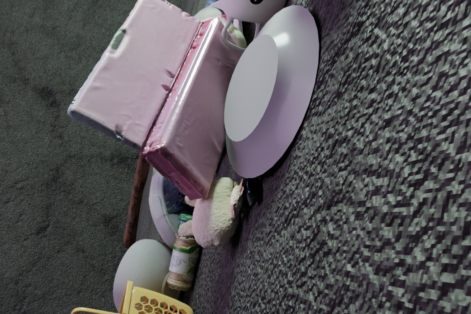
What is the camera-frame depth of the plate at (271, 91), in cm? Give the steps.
Edge pixels: (303, 6), (240, 175)
Physical span across the line of sight ≈ 18.0 cm
Apparent span = √((303 - 240)² + (175 - 6)²) = 180 px
Focal length ≈ 460 px
Distance = focal length × physical span / apparent span = 460 × 18.0 / 180 = 46.0 cm
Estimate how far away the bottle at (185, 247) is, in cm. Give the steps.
Edge pixels: (192, 215), (176, 290)
Physical span across the line of sight ≈ 11.3 cm
Apparent span = √((192 - 176)² + (290 - 215)²) = 77 px
Distance = focal length × physical span / apparent span = 460 × 11.3 / 77 = 67.5 cm
